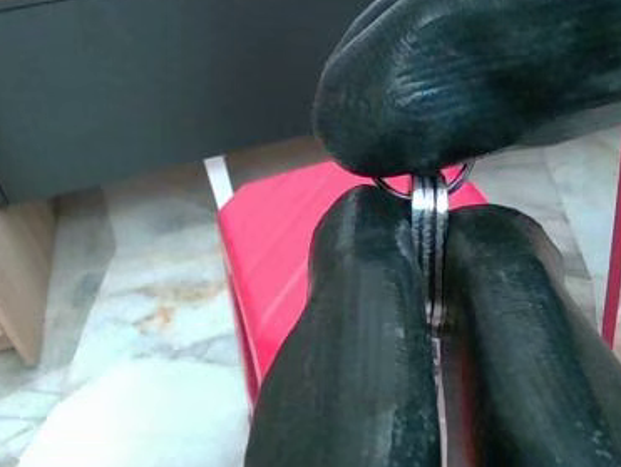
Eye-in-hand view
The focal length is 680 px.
depth at the spot at <382, 64> ... 0.08 meters.
the spot at <49, 400> distance from viewpoint ... 1.14 meters.
direct distance the spot at <272, 399>–the spot at <241, 308> ... 0.58 meters.
the spot at <272, 399> z-depth ... 0.07 meters.
measured distance the spot at <49, 400> to the spot at <491, 347> ... 1.19 meters.
farther from viewpoint the spot at <241, 308> vs the spot at <444, 178> ... The spot at <241, 308>.
Euclidean the spot at <444, 178>–the spot at <382, 64> ... 0.02 meters.
